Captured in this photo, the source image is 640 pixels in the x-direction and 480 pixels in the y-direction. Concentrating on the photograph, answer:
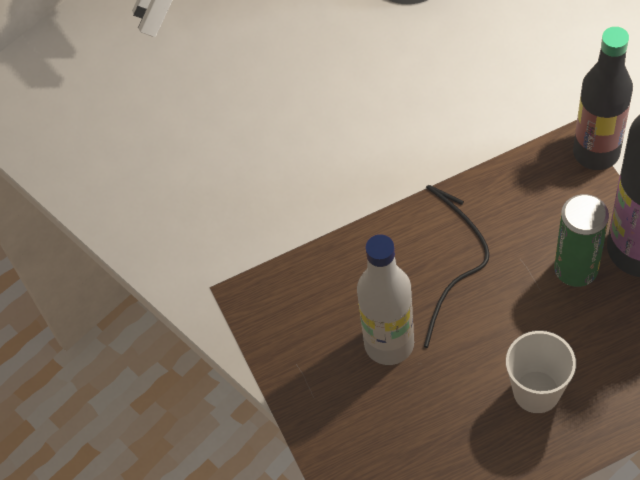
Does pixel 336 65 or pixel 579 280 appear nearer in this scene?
pixel 579 280

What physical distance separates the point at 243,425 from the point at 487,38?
91.8 cm

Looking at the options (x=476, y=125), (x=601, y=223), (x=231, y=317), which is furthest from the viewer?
(x=476, y=125)

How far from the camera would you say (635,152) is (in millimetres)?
1424

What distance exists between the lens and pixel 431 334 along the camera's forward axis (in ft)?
5.23

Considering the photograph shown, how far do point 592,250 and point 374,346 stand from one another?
274mm

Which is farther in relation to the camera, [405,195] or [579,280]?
[405,195]

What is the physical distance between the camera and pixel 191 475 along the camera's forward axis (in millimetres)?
2359

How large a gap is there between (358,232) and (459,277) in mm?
143

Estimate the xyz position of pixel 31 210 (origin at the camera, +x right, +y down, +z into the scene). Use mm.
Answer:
(-466, -48, 2156)

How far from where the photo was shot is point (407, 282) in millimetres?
1469

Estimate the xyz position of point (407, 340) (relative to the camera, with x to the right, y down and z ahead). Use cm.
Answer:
(10.1, 11.7, 154.9)

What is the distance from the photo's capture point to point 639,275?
160.9cm

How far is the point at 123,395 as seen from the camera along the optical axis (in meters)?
2.45

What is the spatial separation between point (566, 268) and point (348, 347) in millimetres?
275

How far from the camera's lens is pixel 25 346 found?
251.7 centimetres

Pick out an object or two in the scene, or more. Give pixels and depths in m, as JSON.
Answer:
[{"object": "can", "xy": [581, 240], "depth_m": 1.513}]

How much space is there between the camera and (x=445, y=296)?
63.70 inches
